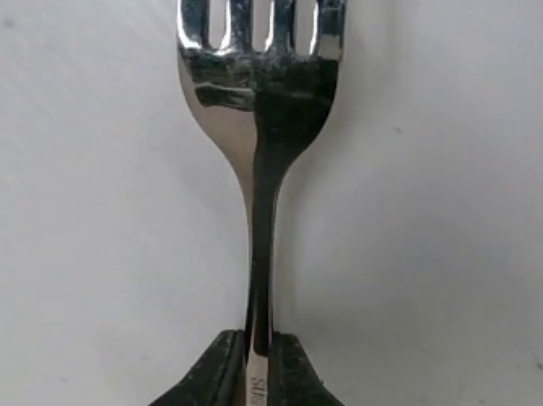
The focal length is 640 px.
Input: What's the extra depth of the spot at pixel column 103, row 388 beyond the spot at pixel column 34, row 86 in centimeters?
Output: 3.1 cm
Input: What's the extra depth of the spot at pixel column 459, row 172 beyond the spot at pixel column 178, row 395 in centimeters?
Output: 2.7 cm
Input: What's the extra depth of the spot at pixel column 532, row 294 beyond the spot at pixel column 296, row 369 in centimeters?
Output: 2.1 cm
Input: Is the spot at pixel column 334, row 346 out past 7 cm from the camera? (Y/N)
Output: Y
Input: Between the spot at pixel column 296, row 369 and the spot at pixel column 459, row 172, how far is it in centimeters?
Output: 5.1 cm
